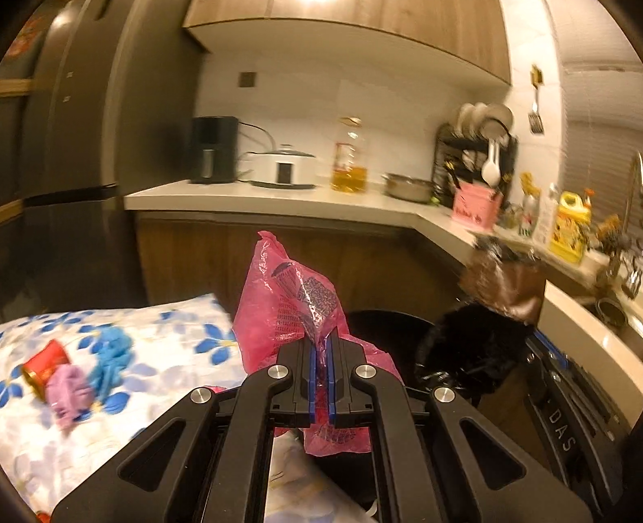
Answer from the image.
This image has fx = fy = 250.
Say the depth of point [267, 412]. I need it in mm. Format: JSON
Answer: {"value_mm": 61}
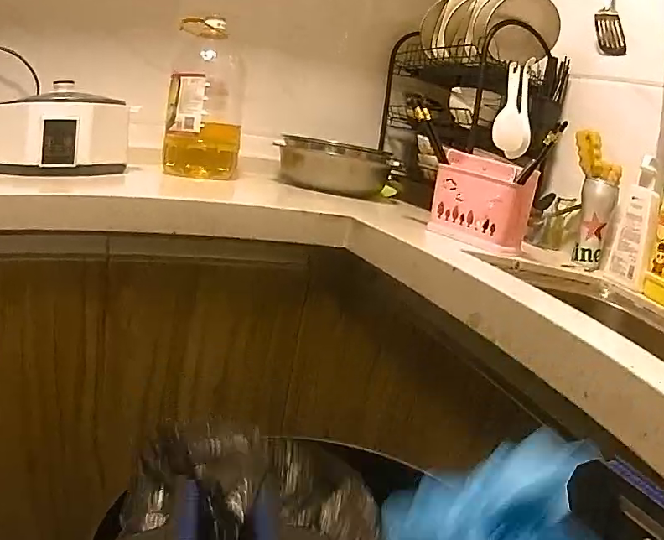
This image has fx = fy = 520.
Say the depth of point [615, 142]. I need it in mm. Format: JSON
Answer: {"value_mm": 943}
